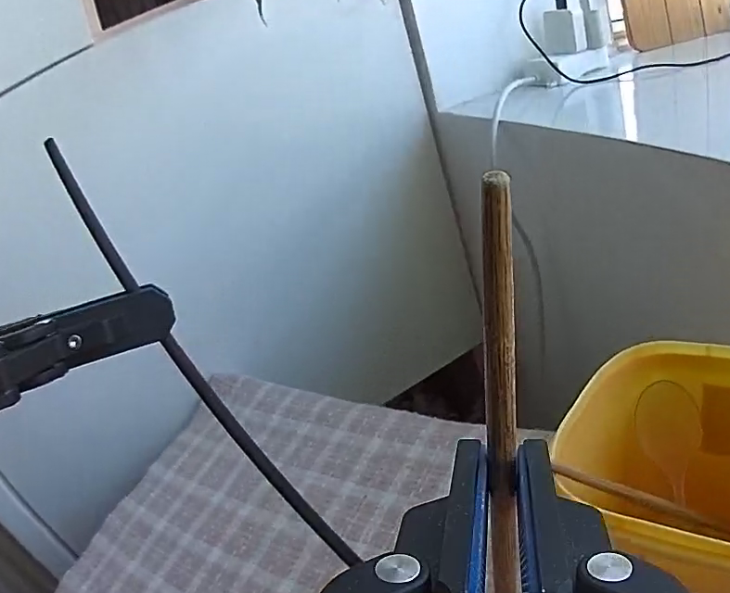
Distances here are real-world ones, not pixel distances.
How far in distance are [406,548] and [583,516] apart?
29 mm

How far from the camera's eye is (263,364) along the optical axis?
2.043 feet

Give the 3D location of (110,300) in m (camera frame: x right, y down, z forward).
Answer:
(-0.086, 0.001, 0.180)

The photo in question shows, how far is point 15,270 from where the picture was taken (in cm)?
46.9

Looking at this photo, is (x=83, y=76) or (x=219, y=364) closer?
(x=83, y=76)

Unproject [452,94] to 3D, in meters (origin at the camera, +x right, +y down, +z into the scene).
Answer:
(0.088, -0.221, 0.596)

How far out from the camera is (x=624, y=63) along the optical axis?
2.005ft

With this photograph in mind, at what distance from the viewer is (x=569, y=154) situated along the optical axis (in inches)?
17.12

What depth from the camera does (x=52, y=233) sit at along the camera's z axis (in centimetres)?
47.7

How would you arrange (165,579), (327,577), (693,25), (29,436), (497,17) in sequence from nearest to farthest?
(327,577)
(165,579)
(29,436)
(497,17)
(693,25)

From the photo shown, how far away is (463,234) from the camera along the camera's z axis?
66.8 centimetres

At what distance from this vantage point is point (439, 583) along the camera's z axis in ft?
0.24

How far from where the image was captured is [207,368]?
1.953 ft

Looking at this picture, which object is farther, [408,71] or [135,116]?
[408,71]

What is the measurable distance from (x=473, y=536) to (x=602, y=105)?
0.48m

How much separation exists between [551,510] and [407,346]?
61.7cm

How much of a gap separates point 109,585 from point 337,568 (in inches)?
8.46

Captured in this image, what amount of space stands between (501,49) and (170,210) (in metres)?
0.40

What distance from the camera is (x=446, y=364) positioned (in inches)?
30.77

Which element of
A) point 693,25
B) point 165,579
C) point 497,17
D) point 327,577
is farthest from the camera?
point 693,25

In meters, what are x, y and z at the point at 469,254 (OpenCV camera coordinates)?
(0.126, -0.051, 0.684)

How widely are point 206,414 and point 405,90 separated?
0.40 meters
